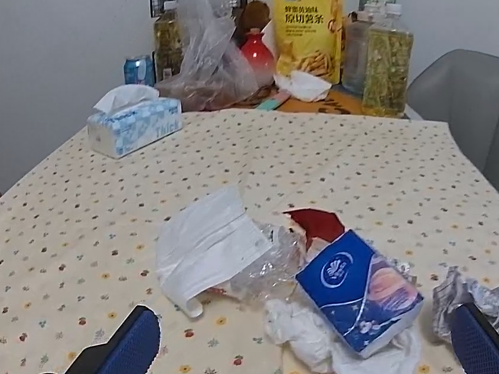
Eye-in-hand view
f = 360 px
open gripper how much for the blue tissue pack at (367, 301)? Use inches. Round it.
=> 2 in.
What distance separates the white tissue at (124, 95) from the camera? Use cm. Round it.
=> 50 cm.
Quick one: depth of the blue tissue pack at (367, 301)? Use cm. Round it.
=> 21 cm.
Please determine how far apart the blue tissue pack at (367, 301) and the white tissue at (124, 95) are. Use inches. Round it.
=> 19 in.
